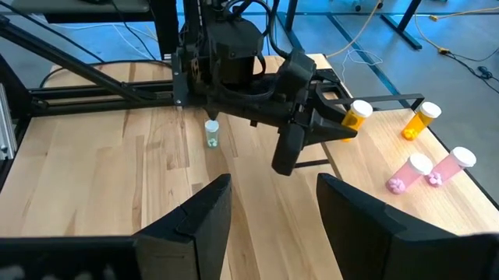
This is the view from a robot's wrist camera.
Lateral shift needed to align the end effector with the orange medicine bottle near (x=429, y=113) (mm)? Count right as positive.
+241
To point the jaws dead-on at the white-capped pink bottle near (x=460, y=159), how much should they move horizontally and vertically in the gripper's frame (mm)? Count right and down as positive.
[+241, +75]
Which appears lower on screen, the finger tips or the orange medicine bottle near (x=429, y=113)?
the finger tips
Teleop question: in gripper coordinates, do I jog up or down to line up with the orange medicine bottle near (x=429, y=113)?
down
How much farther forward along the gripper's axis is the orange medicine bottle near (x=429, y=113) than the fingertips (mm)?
255
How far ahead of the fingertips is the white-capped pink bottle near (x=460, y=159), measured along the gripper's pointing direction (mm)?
181
